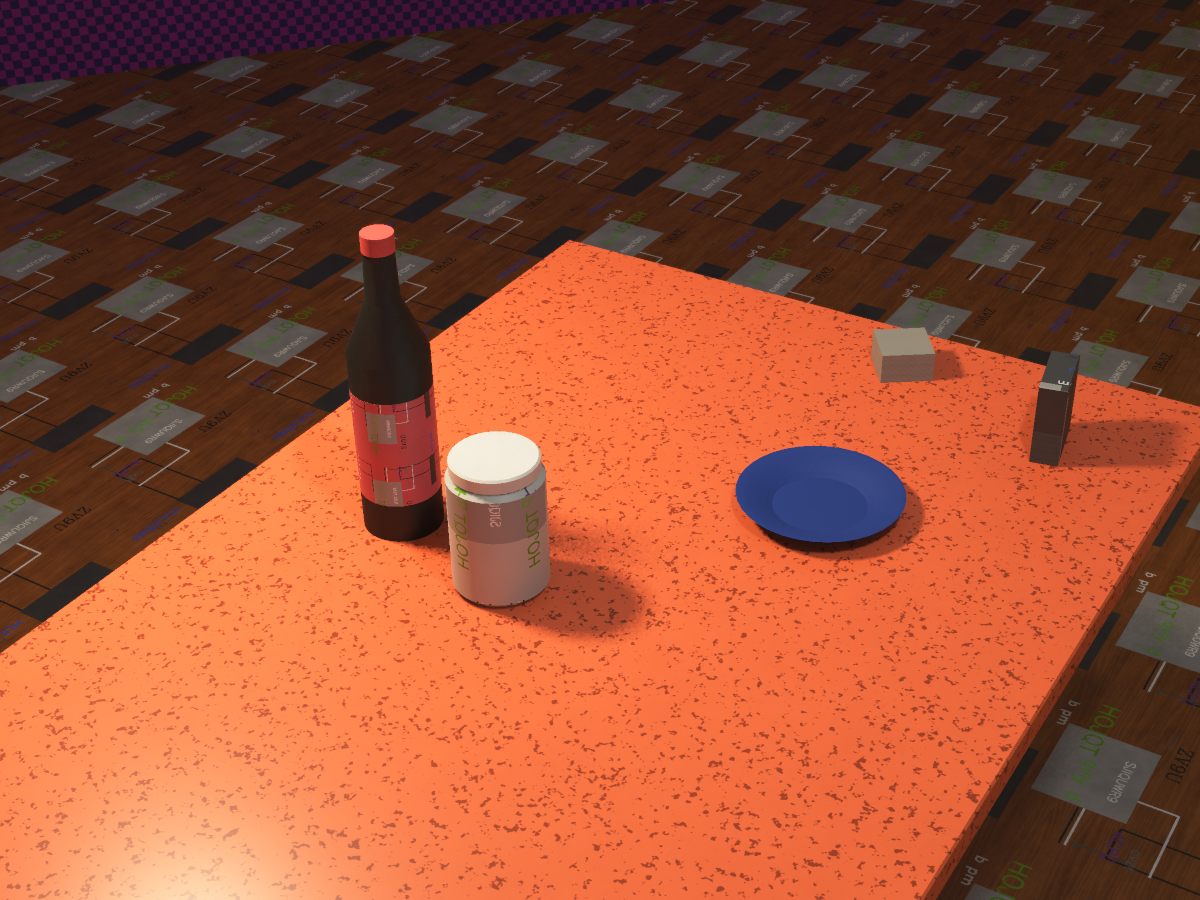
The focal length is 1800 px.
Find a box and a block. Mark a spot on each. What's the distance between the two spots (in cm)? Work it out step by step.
Box: pixel (1054, 408), depth ≈ 172.4 cm
Block: pixel (903, 355), depth ≈ 187.9 cm
Difference across the image ≈ 13.3 cm
Depth difference = 187.9 - 172.4 = 15.5 cm
Total distance = sqrt(difference across the image^2 + depth difference^2) = sqrt(13.3^2 + 15.5^2) = 20.4 cm
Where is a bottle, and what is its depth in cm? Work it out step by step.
Pixel: (392, 403)
Edges: (349, 387), (432, 378)
Size in the image = sqrt((432 - 349)^2 + (387 - 378)^2) = 83 px
True size ≈ 7.4 cm
Distance = focal length * true size / size in the image = 1800 * 7.4 / 83 = 160.5 cm
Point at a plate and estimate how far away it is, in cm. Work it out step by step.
Pixel: (820, 494)
Edges: (736, 494), (905, 494)
Size in the image = 905 - 736 = 169 px
True size ≈ 15.9 cm
Distance = focal length * true size / size in the image = 1800 * 15.9 / 169 = 169.3 cm
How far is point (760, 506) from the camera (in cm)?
169.3
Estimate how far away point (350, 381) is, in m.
1.60
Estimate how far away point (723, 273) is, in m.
3.73
